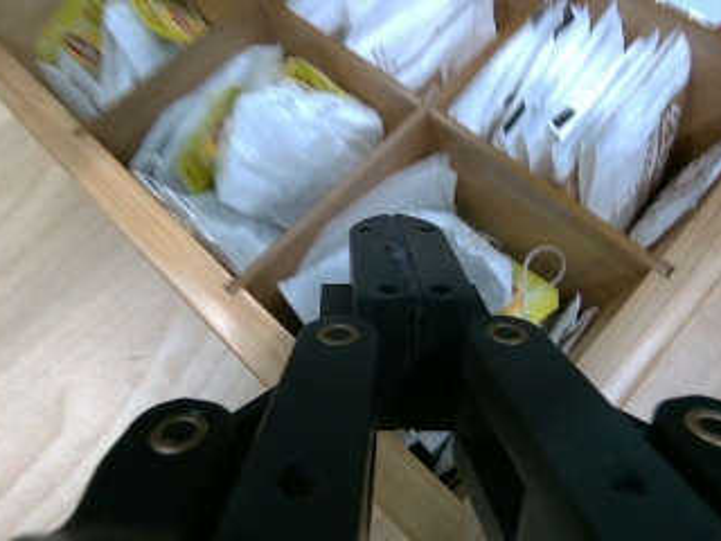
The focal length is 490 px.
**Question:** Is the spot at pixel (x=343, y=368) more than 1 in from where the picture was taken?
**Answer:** Yes.

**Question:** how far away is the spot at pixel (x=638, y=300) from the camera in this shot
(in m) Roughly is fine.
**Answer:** 0.11 m, roughly.

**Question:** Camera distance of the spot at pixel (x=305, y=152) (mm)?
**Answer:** Around 140 mm.

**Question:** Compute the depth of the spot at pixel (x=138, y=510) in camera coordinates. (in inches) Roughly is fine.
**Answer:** Around 2 in.

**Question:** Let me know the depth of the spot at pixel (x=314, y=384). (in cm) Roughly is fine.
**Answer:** Maybe 6 cm.

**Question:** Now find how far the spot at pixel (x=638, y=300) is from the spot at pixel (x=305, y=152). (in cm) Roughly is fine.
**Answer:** Close to 9 cm.

